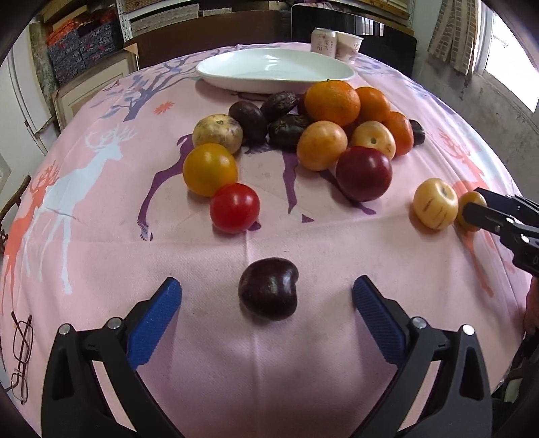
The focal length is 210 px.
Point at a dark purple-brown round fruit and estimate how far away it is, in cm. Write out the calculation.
Pixel: (266, 289)
Edge pixels: (238, 287), (295, 290)
Span in the image = √((295 − 238)² + (290 − 287)²) = 57 px
Physical span ≈ 2.7 cm
Distance = focal length × physical span ÷ span in the image = 210 × 2.7 ÷ 57 = 9.9 cm
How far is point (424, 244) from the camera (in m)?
0.12
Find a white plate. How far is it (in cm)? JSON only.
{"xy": [249, 70], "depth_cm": 29.6}
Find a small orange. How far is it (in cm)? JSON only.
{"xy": [332, 101], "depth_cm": 13.5}
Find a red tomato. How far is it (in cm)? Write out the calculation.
Pixel: (234, 207)
Edge pixels: (234, 183), (234, 233)
Span in the image = 233 − 183 = 50 px
Physical span ≈ 2.9 cm
Distance = focal length × physical span ÷ span in the image = 210 × 2.9 ÷ 50 = 12.2 cm
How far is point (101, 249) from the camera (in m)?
0.12
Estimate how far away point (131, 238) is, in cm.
12.7
